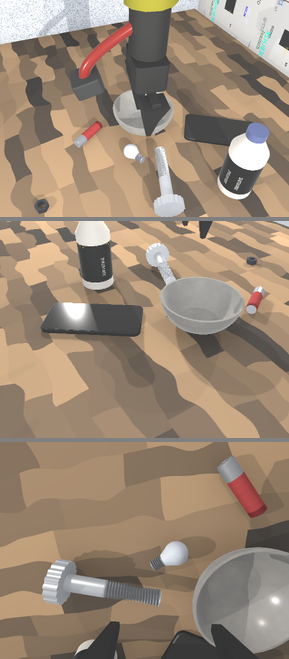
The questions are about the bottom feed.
(1) If the end effector travels 4 cm straight along where it's pointed, does it stop short of the bolt? Return JSON.
Solution: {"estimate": true}
(2) Does the extended centerline of the gripper come within 5 cm of the bowl? Return JSON.
Solution: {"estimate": false}
(3) Measure the sideways offset of the bolt from the jaws. (Unit: cm) Return JSON. Use signs: + is right.
Solution: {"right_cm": -7.5}
(4) How far forward, along the gripper's axis, is the bowl from the tips of the jaws (cm)? Return JSON.
Solution: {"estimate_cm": 10.4}
